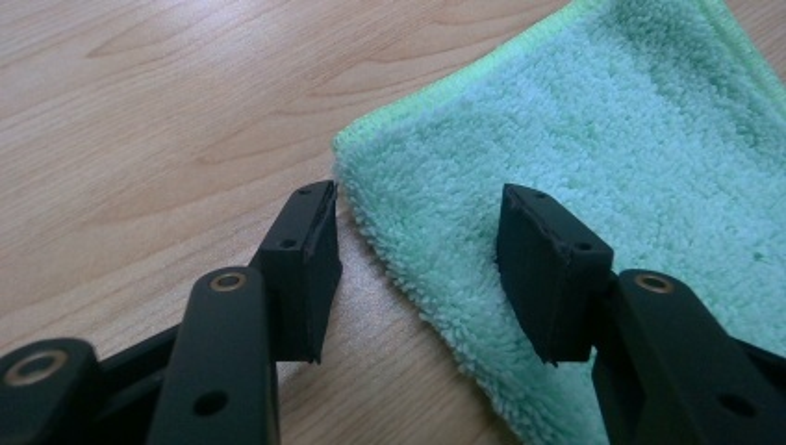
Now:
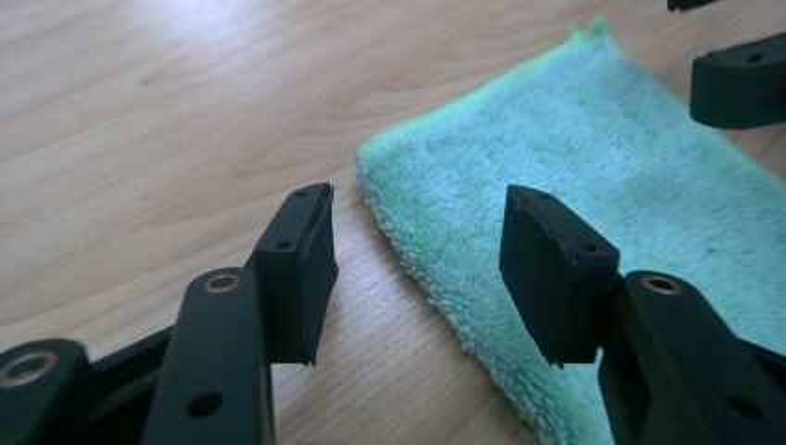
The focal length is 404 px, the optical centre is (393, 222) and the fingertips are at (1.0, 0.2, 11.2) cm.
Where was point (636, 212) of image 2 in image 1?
[672, 208]
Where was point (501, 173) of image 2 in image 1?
[510, 161]
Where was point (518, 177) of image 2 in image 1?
[528, 165]
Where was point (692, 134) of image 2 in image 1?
[742, 115]
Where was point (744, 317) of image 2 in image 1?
out of view
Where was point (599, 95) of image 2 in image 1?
[633, 64]
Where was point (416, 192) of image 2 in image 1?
[404, 193]
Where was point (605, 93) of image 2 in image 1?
[639, 62]
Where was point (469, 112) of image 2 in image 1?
[474, 84]
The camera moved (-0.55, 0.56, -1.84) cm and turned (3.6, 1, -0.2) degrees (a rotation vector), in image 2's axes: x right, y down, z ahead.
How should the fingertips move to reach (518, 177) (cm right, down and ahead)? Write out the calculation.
In image 1: (528, 165)
Lens distortion: small
With the camera's turn undone = (528, 165) rotated by (-3.6, -1, 0.2) degrees = (519, 191)
Shift in y = 191 − 177 = 14 px
Pixels from centre = 191 − 222 = -31 px
Depth = (focal length × move down − pixels from centre × move ahead) ÷ shift = (404 × 0.56 − (-31) × (-1.84)) ÷ 14 = (226.24 − 57.04) ÷ 14 = 169.2 ÷ 14 = 12.1 cm
Right of the camera = (x − centre x) × depth ÷ focal length = (518 − 393) × 12.1 ÷ 404 = 3.7 cm
Down from the camera = (y − centre y) × depth ÷ focal length = (177 − 222) × 12.1 ÷ 404 = -1.3 cm
Offset = (right, down, depth) − fingertips = (3.7, -1.3, 12.1) − (1.0, 0.2, 11.2) = (2.7, -1.5, 0.9) cm
Between the fingers? maybe
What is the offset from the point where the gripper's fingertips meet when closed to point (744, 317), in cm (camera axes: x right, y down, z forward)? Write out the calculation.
In image 1: out of view, so can't triangulate
Depth ≈ 10.9 cm
Right of the camera = (x − centre x) × depth ÷ focal length = (744 − 393) × 10.9 ÷ 404 = 9.5 cm
Down from the camera = (y − centre y) × depth ÷ focal length = (317 − 222) × 10.9 ÷ 404 = 2.6 cm
Offset = (right, down, depth) − fingertips = (9.5, 2.6, 10.9) − (1.0, 0.2, 11.2) = (8.5, 2.4, -0.3) cm
Between the fingers? no
